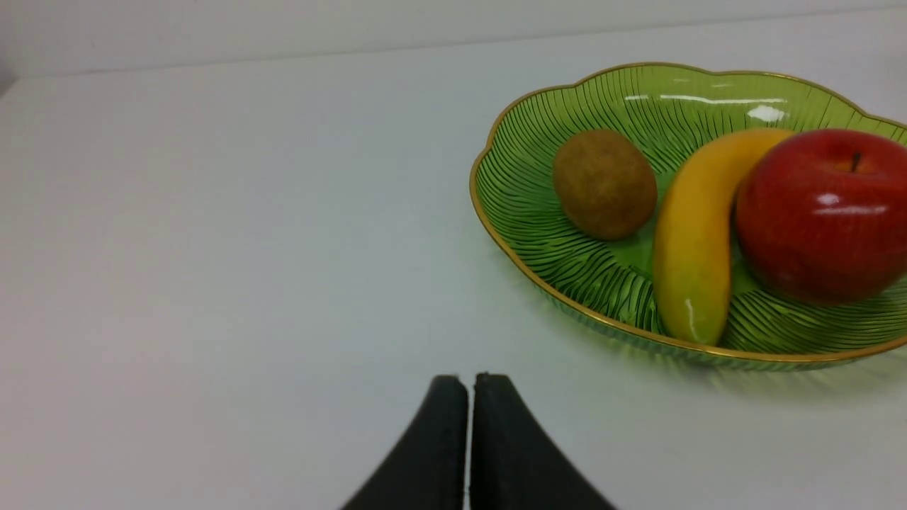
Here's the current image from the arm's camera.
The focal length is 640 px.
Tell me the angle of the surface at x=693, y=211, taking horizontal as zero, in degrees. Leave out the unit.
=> 14
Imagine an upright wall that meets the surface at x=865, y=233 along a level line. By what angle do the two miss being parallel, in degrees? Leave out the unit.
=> 33
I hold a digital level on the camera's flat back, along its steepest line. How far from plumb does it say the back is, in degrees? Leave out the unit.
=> 41
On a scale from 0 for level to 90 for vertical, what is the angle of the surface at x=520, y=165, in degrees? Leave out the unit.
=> 51
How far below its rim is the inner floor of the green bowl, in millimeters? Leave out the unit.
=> 44
